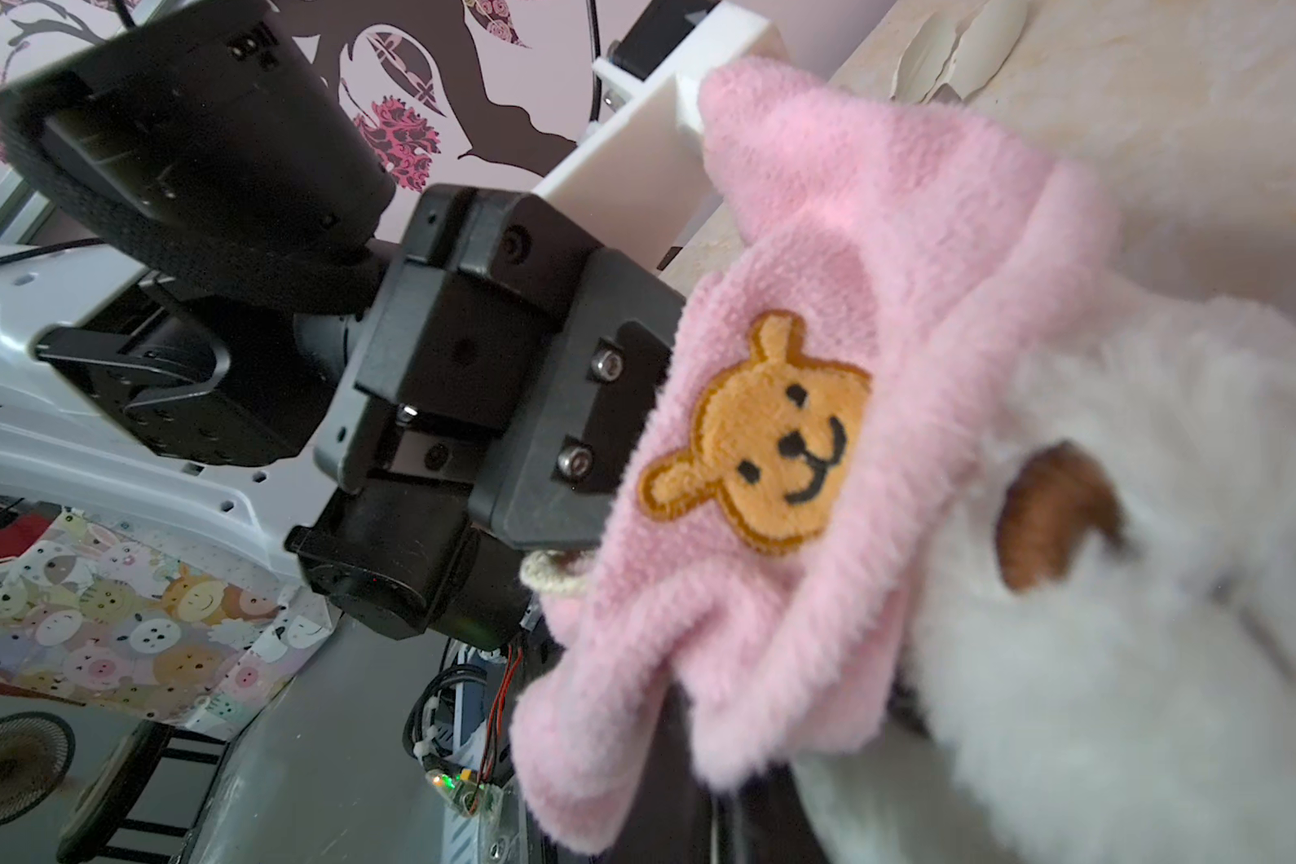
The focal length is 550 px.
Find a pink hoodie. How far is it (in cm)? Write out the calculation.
Pixel: (933, 243)
Opposite edges: (721, 788), (926, 107)
Size in the image = sqrt((926 - 721)^2 + (788 - 107)^2) = 711 px
Real size ≈ 9.2 cm
Distance from the camera = focal length * real size / size in the image = 550 * 9.2 / 711 = 7.1 cm
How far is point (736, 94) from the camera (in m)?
0.117
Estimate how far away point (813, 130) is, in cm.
9.9
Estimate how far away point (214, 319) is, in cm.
17.4
